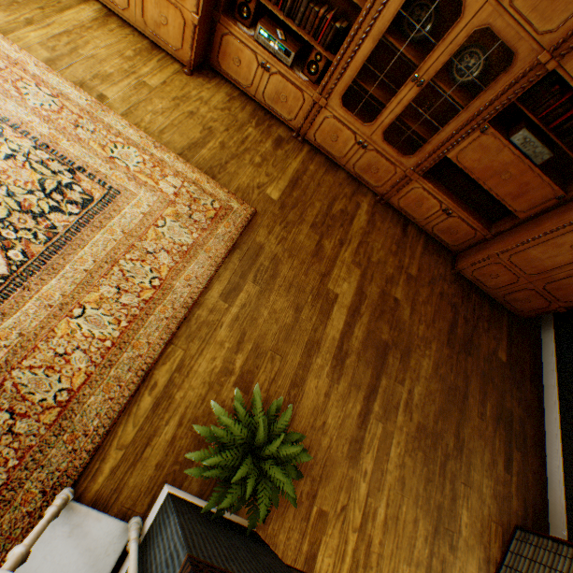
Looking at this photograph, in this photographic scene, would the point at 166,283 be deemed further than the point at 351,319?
No

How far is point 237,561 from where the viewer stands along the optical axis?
1.33m

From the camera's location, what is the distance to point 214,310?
262 centimetres

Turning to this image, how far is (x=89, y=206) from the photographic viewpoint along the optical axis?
244cm

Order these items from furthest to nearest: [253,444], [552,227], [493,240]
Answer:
1. [493,240]
2. [552,227]
3. [253,444]

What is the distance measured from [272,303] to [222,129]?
206 cm

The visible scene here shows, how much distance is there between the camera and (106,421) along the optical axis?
2.03 meters

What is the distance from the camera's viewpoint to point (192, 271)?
2.62 meters

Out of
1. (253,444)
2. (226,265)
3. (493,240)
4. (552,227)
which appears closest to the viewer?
(253,444)

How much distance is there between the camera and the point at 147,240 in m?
2.55

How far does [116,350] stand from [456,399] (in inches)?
139

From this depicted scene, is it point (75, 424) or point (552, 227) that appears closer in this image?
point (75, 424)

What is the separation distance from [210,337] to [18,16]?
3.51 m

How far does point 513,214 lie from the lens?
3.61 meters

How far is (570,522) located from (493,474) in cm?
95

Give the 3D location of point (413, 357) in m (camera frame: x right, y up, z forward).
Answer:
(1.44, -0.80, 3.40)

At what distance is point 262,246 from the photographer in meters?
3.05

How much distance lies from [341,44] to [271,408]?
361 centimetres

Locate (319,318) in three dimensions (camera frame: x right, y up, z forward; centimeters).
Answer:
(33, -32, 305)

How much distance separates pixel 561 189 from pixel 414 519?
3.59m

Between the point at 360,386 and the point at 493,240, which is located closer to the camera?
the point at 360,386

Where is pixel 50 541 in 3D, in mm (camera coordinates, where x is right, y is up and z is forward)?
(-1310, -1411, 1688)

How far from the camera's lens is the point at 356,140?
3.51 m
